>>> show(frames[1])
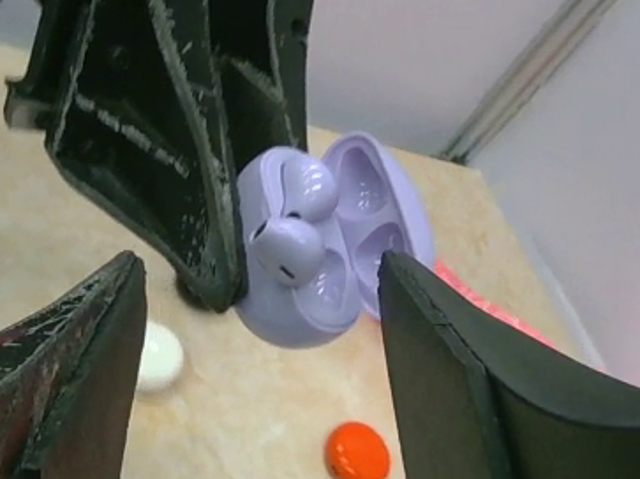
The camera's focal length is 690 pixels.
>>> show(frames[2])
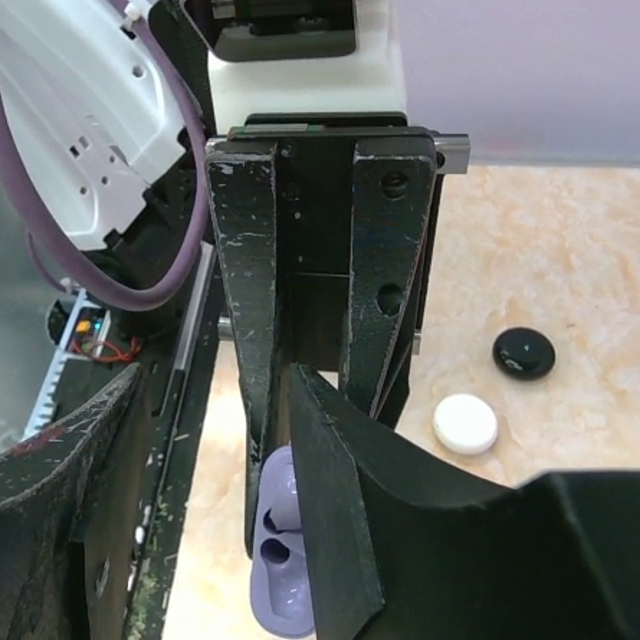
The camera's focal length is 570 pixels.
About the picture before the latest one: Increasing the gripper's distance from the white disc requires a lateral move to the right.
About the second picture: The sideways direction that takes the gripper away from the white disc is left.
